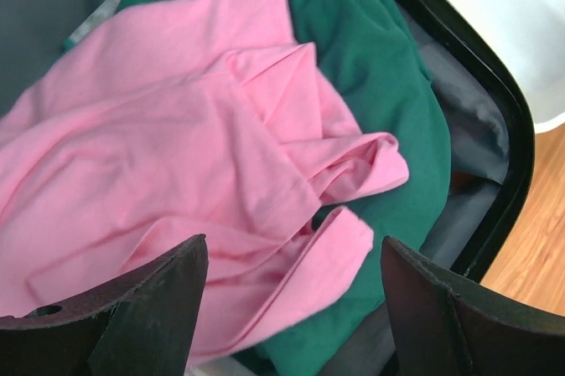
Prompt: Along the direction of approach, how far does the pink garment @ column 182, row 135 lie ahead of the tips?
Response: Approx. 0.085 meters

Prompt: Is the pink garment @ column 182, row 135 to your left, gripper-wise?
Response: Yes

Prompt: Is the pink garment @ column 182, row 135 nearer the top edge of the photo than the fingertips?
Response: Yes

